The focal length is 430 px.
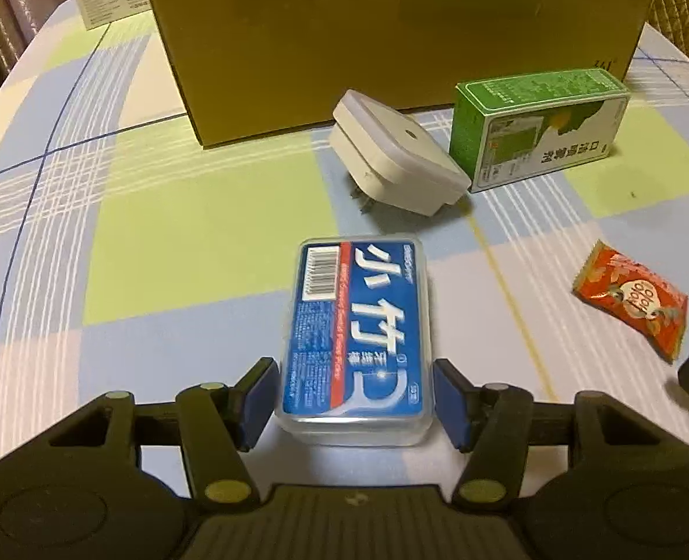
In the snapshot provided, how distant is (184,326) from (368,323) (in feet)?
0.333

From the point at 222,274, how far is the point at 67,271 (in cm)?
10.4

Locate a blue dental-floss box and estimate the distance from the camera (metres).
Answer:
(356,335), 0.148 metres

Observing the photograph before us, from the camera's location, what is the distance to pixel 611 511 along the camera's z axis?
50 mm

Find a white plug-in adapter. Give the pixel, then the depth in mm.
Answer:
(397, 154), 181 mm

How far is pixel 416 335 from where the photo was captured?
14.7cm

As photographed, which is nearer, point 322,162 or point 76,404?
point 76,404

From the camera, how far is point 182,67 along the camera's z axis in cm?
21.6

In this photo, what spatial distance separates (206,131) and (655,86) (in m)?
0.397

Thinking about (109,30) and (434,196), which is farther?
(109,30)

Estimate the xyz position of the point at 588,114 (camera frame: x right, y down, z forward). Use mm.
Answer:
(143, -96, 212)

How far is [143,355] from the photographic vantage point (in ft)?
0.639

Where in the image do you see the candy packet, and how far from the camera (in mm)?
(633, 306), 179 mm

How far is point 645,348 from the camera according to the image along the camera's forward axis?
180mm

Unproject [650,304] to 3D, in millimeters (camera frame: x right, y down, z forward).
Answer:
(151, 14, 177)

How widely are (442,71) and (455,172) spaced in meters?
0.091

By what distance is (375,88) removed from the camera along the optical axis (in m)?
0.258

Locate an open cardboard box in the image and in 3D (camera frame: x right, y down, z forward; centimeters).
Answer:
(397,26), at (3.0, -14.6, 21.9)

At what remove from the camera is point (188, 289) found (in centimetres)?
21.5

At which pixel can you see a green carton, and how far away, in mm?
(537, 125), 208 mm

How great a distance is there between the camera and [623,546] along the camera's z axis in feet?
0.138

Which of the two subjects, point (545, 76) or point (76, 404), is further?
point (545, 76)
